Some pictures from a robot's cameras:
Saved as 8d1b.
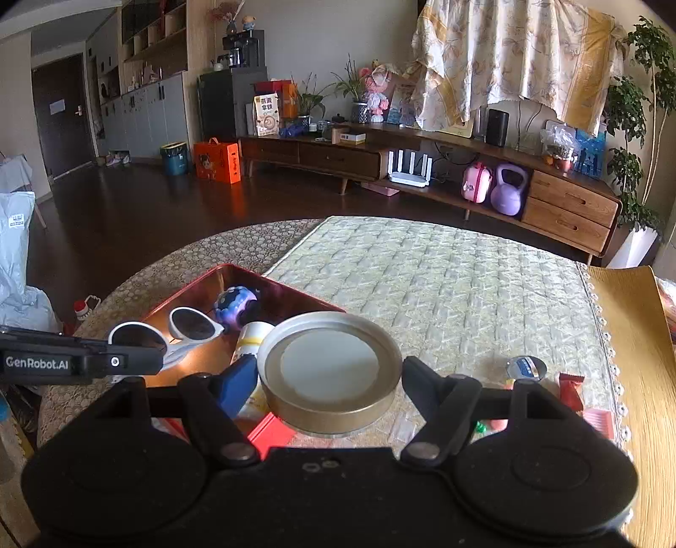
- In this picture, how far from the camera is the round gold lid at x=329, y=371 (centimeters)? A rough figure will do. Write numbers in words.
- fourteen centimetres
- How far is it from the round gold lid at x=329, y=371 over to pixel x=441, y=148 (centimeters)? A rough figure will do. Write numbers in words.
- one hundred ninety-six centimetres
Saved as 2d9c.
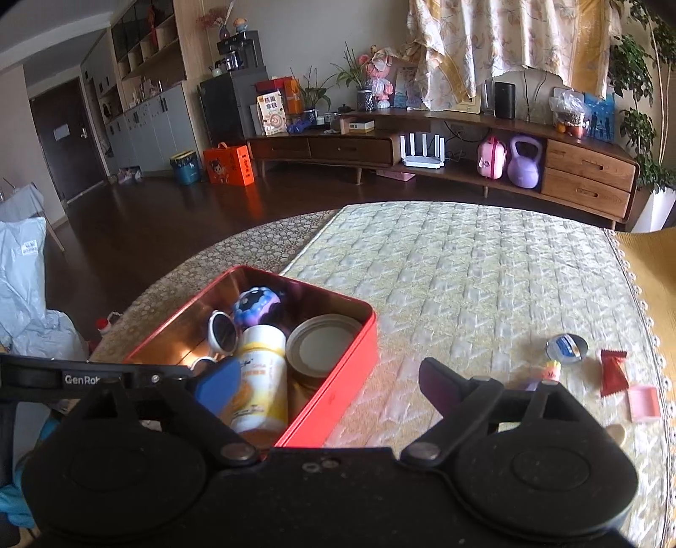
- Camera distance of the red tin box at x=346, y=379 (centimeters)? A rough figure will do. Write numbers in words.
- twenty-four centimetres
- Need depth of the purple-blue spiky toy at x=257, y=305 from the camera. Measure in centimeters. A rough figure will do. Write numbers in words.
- thirty centimetres
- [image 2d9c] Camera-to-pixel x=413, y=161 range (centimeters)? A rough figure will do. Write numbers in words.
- one hundred sixty-six centimetres
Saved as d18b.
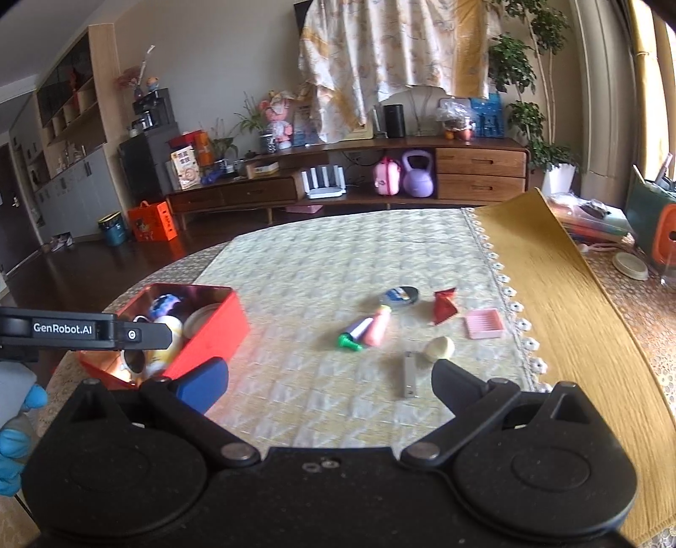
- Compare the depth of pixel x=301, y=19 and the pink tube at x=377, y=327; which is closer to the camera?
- the pink tube at x=377, y=327
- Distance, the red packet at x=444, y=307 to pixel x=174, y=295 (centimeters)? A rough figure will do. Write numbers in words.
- thirty-eight centimetres
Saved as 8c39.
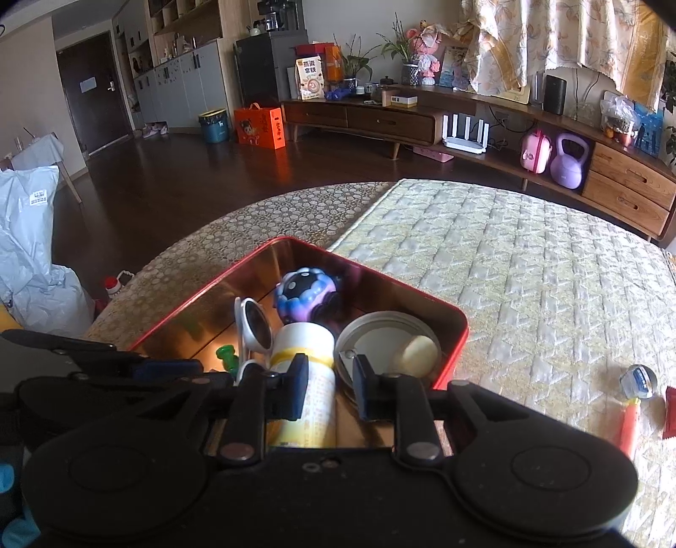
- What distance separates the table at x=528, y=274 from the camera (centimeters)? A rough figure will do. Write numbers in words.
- thirty-one centimetres
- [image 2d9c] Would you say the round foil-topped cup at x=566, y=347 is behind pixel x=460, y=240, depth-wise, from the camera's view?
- nope
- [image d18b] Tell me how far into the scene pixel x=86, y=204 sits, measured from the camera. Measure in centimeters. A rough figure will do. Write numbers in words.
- two hundred sixty-one centimetres
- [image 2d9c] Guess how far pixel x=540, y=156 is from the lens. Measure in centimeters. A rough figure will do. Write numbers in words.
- one hundred nineteen centimetres
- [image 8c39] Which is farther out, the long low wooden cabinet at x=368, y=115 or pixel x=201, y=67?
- pixel x=201, y=67
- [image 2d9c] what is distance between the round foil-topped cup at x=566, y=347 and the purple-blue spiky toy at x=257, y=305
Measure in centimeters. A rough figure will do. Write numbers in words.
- thirty-two centimetres
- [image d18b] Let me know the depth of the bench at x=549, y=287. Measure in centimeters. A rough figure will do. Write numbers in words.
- thirty-eight centimetres
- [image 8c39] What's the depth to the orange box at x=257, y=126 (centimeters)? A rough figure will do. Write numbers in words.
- two hundred seven centimetres
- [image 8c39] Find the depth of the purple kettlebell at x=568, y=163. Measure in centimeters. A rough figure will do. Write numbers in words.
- one hundred eight centimetres
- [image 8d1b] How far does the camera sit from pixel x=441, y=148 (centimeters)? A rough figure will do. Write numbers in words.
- one hundred seventy-four centimetres
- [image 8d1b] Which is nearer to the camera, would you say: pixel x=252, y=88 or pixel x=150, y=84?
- pixel x=252, y=88
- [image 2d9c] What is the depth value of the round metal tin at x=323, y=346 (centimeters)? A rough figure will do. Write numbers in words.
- twenty-nine centimetres
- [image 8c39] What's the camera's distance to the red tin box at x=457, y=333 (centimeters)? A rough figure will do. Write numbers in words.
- twenty centimetres
